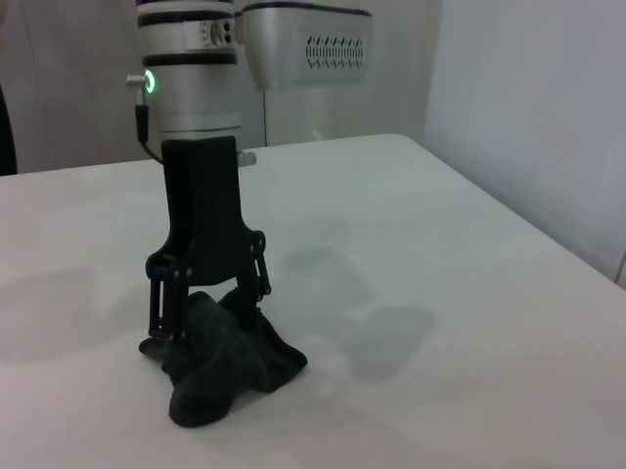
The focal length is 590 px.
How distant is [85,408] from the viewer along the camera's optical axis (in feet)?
1.264

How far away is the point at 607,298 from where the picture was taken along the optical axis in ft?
1.723

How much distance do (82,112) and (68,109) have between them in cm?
3.1

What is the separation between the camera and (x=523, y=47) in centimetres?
65.8

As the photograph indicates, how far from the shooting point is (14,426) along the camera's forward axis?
14.56 inches

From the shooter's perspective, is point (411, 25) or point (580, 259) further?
point (411, 25)

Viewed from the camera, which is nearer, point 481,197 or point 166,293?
point 166,293

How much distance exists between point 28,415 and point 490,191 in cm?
56.8

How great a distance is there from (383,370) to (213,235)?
0.163 metres

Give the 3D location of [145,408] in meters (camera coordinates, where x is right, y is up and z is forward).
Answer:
(-0.113, -0.112, 0.388)

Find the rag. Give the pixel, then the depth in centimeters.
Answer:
[230, 367], 38.5 centimeters

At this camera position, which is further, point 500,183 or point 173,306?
point 500,183

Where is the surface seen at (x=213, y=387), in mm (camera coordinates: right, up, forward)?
(-68, -97, 379)

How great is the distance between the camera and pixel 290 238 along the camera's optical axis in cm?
58.0

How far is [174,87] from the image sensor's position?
32.2cm

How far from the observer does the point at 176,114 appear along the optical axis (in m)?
0.327

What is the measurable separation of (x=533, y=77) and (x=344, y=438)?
463mm

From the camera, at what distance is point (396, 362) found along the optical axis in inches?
17.27
